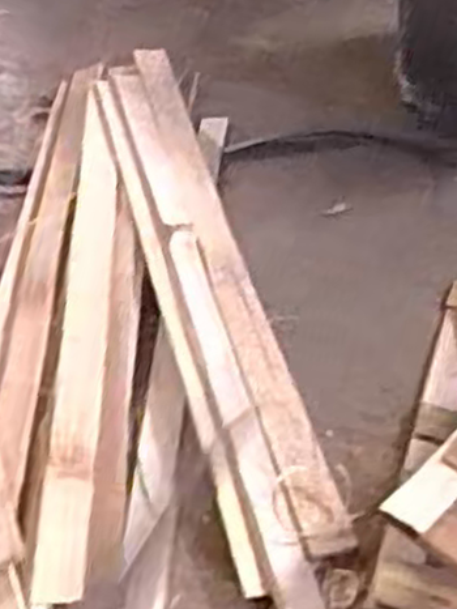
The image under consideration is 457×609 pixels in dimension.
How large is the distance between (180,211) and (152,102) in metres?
0.113

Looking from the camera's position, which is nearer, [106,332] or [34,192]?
[106,332]

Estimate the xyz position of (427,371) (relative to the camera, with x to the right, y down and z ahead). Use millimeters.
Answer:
(115, 39, 574)

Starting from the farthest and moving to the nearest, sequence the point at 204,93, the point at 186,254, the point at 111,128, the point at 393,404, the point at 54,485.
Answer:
the point at 204,93 > the point at 111,128 > the point at 186,254 > the point at 393,404 > the point at 54,485

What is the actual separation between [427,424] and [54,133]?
33.9cm

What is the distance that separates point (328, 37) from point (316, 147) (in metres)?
0.143

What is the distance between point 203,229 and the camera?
2.117 ft

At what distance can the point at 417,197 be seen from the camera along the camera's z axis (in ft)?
2.237

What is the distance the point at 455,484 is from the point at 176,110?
1.169 ft

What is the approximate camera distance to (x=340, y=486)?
52.6cm

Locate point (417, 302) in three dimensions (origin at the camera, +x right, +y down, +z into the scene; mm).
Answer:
(117, -1, 614)

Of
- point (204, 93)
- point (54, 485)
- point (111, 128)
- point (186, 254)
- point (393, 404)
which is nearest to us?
point (54, 485)

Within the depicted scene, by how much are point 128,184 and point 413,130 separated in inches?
8.26

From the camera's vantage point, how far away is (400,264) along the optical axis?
25.30 inches

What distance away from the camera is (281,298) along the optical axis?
627 mm

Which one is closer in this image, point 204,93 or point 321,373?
point 321,373

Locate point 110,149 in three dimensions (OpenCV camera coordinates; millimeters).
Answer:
(-82, -107, 691)

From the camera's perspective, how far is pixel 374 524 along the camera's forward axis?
515mm

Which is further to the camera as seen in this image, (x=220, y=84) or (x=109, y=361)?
(x=220, y=84)

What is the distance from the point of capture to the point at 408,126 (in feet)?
2.326

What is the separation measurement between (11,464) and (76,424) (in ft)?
0.124

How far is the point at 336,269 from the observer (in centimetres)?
64.1

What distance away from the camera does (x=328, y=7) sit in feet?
2.768
